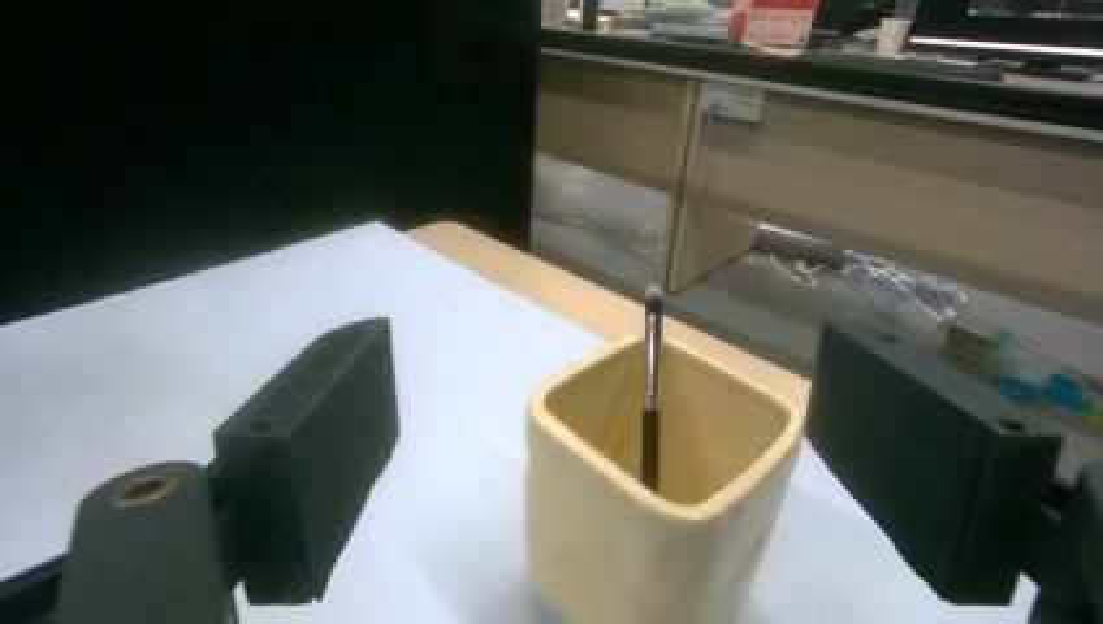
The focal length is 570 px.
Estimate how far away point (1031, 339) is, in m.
1.69
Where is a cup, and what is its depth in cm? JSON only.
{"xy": [662, 508], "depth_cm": 17.0}
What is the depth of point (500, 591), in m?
0.26
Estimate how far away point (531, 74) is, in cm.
130.8
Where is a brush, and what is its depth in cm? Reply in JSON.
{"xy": [651, 391], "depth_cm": 23.7}
